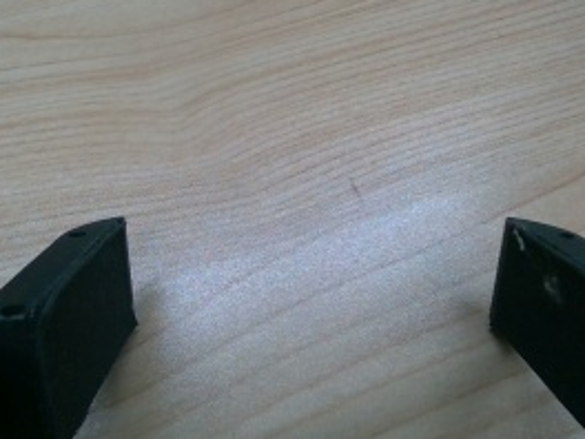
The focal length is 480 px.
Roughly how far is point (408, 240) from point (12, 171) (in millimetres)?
99

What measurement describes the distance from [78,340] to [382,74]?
0.11 meters

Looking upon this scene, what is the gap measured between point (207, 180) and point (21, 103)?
0.06 m

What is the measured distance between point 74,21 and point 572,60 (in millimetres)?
150

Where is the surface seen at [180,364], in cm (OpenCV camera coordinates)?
(-2.3, 3.0, 9.8)

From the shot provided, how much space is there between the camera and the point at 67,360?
0.07m

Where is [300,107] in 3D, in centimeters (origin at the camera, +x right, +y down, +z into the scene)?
(0.2, -3.1, 13.2)

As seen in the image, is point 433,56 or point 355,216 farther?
point 433,56

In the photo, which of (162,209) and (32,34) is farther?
(32,34)

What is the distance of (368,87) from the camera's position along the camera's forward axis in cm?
13.7

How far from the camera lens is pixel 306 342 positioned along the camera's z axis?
0.10 metres

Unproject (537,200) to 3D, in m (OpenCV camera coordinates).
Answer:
(0.060, -0.005, 0.122)

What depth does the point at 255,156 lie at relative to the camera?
0.12m

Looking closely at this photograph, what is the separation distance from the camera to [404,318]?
10.5cm

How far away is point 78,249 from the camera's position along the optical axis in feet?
0.24

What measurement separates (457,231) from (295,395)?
0.05m

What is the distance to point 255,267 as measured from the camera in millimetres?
109

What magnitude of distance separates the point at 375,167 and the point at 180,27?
7.4 centimetres

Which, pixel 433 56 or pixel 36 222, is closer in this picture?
pixel 36 222

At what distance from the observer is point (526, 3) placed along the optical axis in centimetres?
15.8

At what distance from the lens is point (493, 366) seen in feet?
0.33
